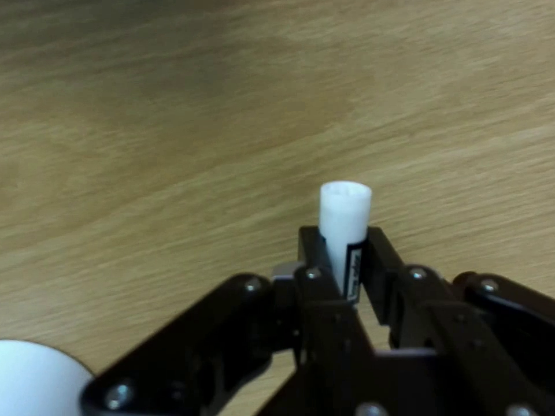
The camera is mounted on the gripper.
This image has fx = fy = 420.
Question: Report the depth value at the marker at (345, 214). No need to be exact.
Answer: 6 inches

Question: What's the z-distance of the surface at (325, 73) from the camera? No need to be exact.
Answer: 7 inches

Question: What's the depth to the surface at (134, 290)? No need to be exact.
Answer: 8 inches

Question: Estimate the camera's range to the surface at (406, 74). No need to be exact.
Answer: 7 inches

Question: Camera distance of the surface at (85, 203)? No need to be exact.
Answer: 7 inches

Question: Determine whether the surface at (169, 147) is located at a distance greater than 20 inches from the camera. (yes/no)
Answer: no

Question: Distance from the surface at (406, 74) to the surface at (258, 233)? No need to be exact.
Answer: 4 inches

